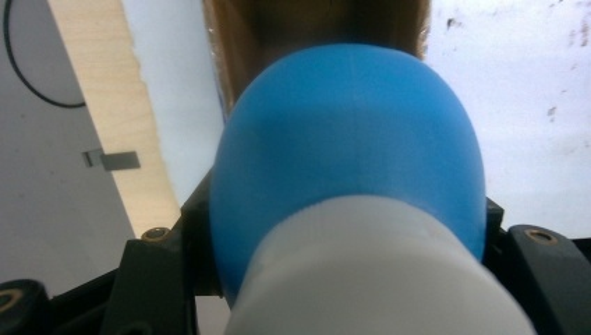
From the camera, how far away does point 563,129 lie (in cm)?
31.4

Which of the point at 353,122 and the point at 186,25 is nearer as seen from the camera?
the point at 353,122

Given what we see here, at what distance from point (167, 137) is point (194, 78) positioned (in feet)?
0.241

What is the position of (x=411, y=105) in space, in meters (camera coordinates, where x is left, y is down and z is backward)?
(-0.031, -0.017, -0.082)

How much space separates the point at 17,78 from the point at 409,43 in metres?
1.253

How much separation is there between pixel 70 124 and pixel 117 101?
0.873 metres

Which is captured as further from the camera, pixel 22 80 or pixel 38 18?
pixel 22 80

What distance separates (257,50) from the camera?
25.8cm

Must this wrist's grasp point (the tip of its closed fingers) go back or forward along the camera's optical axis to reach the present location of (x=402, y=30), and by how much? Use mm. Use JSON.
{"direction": "forward", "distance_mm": 42}

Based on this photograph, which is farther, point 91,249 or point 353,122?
point 91,249

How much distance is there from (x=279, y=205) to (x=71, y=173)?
4.157 feet

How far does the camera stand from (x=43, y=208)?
1129mm

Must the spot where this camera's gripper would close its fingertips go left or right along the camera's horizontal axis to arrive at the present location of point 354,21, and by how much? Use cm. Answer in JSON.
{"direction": "right", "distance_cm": 4.4}

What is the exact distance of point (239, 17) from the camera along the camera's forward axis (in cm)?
19.2

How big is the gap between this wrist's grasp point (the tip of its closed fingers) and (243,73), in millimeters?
108

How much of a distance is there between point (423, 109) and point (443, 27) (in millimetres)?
252

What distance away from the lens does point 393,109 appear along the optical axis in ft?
0.264

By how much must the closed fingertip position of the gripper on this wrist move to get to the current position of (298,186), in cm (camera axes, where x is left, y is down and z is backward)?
(0.9, -0.3, 3.4)

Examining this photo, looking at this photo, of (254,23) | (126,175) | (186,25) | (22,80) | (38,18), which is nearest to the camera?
(254,23)

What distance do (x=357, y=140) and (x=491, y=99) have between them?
29.8cm

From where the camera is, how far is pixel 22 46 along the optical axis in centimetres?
91.4

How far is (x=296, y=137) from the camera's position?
0.081 m

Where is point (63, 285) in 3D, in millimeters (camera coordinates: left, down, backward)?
(980, 495, -1265)

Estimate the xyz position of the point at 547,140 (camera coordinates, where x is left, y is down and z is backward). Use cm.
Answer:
(-26.7, -2.9, -31.9)

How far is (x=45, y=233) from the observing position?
1172 millimetres

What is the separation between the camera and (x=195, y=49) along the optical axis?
29.9cm

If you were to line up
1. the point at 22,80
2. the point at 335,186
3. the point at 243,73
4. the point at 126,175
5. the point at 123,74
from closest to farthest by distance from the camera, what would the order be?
the point at 335,186 < the point at 243,73 < the point at 123,74 < the point at 126,175 < the point at 22,80
